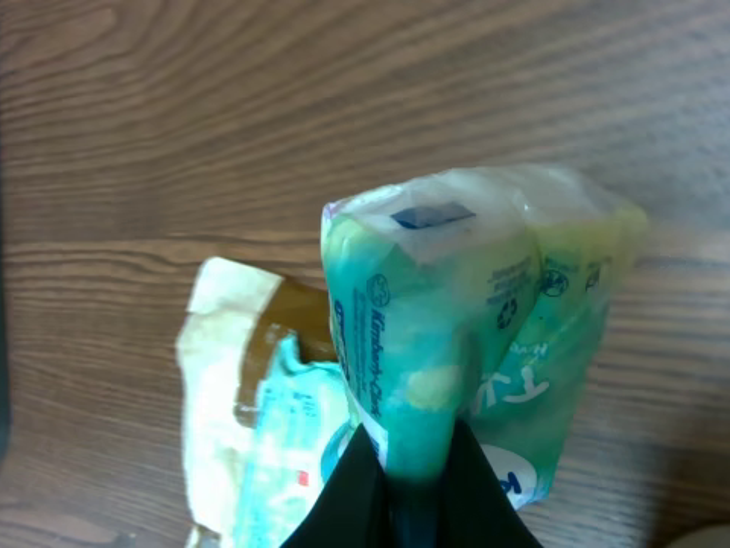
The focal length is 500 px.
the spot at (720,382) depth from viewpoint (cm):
14.4
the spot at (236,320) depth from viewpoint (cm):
21.4
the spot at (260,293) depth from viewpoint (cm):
21.7
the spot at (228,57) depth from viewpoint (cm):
23.4
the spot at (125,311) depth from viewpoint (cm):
27.3
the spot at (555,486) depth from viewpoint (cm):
16.9
